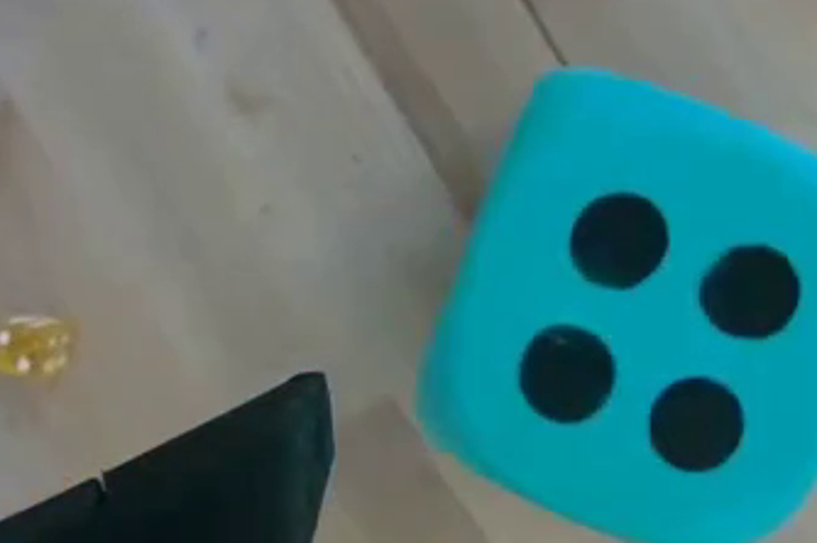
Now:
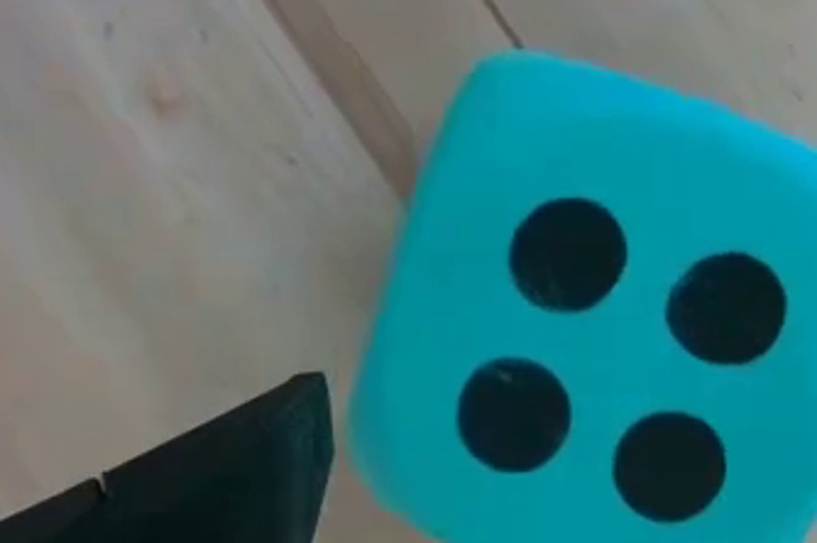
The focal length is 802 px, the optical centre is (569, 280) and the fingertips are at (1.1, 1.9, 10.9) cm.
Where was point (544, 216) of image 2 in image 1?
[600, 207]
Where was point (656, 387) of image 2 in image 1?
[688, 355]
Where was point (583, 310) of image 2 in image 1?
[629, 288]
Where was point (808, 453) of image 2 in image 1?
[814, 417]
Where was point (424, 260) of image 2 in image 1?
[498, 240]
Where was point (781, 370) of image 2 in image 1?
[794, 345]
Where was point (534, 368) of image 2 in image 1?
[586, 334]
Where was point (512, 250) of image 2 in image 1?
[572, 235]
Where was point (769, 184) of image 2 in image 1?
[789, 188]
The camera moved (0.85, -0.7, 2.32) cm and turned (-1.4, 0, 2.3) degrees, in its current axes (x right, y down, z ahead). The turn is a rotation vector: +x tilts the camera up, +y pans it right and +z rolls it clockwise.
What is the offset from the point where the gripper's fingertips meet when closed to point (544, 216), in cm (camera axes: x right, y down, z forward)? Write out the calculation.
In image 1: (600, 207)
Lens distortion: small
With the camera's turn undone = (600, 207) rotated by (1.4, 0, -2.3) degrees = (597, 186)
Disparity in x = 597 - 544 = 53 px
Pixels from centre = 597 - 569 = 28 px
Depth = (focal length × move right - pixels from centre × move ahead) / disparity = (802 × 0.85 - 28 × 2.32) / 53 = (681.7 - 64.96) / 53 = 616.74 / 53 = 11.6 cm
Right of the camera = (x - centre x) × depth / focal length = (544 - 569) × 11.6 / 802 = -0.4 cm
Down from the camera = (y - centre y) × depth / focal length = (216 - 280) × 11.6 / 802 = -0.9 cm
From the fingertips = (right, down, depth) - fingertips = (-0.4, -0.9, 11.6) - (1.1, 1.9, 10.9) = (-1.5, -2.8, 0.7) cm
Would the fingertips close on that exact spot? no
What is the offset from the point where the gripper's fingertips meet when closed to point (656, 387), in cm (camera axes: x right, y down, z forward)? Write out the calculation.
In image 1: (688, 355)
Lens distortion: small
With the camera's turn undone = (688, 355) rotated by (1.4, 0, -2.3) degrees = (690, 330)
Disparity in y = 330 - 387 = -57 px
Pixels from centre = 330 - 280 = 50 px
Depth = (focal length × move down - pixels from centre × move ahead) / disparity = (802 × (-0.7) - 50 × 2.32) / (-57) = (-561.4 - 116) / (-57) = -677.4 / (-57) = 11.9 cm
Right of the camera = (x - centre x) × depth / focal length = (656 - 569) × 11.9 / 802 = 1.3 cm
Down from the camera = (y - centre y) × depth / focal length = (387 - 280) × 11.9 / 802 = 1.6 cm
From the fingertips = (right, down, depth) - fingertips = (1.3, 1.6, 11.9) - (1.1, 1.9, 10.9) = (0.2, -0.3, 1.0) cm
Would the fingertips close on that exact spot? maybe
